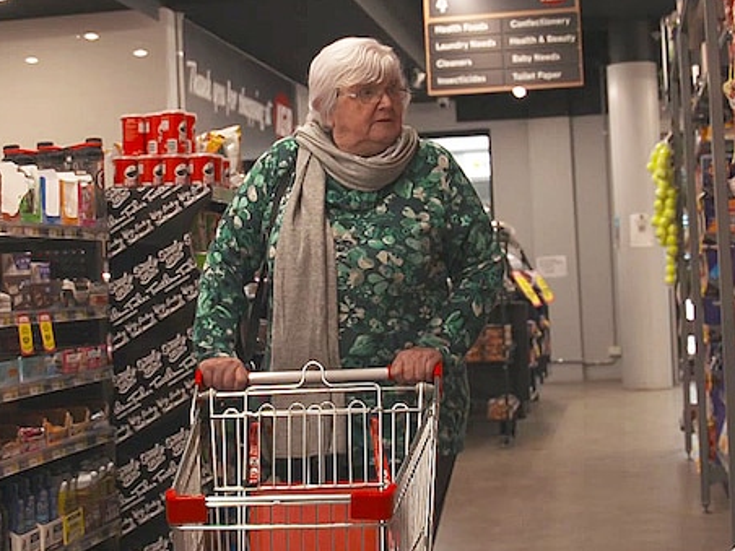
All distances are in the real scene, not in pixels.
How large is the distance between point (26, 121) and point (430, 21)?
11.5 feet

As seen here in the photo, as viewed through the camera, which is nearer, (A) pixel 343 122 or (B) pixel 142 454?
(A) pixel 343 122

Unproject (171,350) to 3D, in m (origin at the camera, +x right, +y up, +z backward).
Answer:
(-0.69, -0.26, -4.50)

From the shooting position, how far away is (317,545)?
8.08ft

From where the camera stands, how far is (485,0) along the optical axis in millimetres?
10041

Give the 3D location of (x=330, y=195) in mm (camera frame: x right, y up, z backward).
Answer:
(-89, 194, -3108)

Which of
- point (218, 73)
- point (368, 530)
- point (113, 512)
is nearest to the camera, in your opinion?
point (368, 530)

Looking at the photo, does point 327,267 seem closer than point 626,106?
Yes

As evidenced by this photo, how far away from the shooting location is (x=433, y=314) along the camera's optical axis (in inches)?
123

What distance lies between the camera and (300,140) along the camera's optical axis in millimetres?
3172

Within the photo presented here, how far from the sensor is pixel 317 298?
302 cm

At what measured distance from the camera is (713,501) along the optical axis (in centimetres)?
760

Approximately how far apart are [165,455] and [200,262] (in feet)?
2.30

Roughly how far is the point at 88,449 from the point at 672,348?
39.6 feet

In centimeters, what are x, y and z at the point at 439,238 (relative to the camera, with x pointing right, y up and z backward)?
(18, 9, -312)

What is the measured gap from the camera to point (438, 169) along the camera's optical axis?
3.15 metres

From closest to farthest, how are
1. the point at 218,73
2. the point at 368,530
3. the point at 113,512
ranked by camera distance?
the point at 368,530, the point at 113,512, the point at 218,73

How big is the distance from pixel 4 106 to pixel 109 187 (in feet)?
11.9

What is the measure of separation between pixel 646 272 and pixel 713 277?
7011mm

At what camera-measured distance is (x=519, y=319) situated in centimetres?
1065

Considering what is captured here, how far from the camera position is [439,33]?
395 inches

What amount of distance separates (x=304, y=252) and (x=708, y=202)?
15.1 feet
